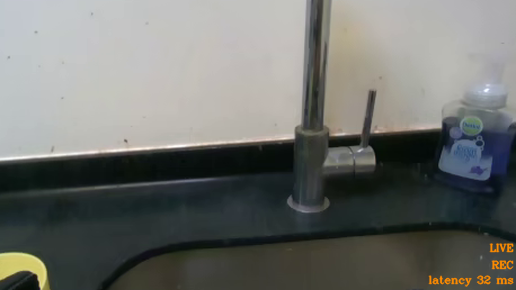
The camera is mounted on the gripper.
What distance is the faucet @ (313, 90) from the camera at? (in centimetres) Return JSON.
{"estimate_cm": 39.6}

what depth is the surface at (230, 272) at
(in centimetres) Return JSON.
{"estimate_cm": 39.8}

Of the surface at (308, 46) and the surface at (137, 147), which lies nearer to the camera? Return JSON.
{"estimate": "surface at (308, 46)"}

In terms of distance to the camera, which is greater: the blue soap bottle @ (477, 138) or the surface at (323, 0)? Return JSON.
{"estimate": "blue soap bottle @ (477, 138)"}

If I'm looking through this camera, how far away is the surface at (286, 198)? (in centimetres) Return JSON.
{"estimate_cm": 46.4}

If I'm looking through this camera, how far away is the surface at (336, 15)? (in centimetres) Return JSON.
{"estimate_cm": 47.5}

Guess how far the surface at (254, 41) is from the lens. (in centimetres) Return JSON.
{"estimate_cm": 46.6}

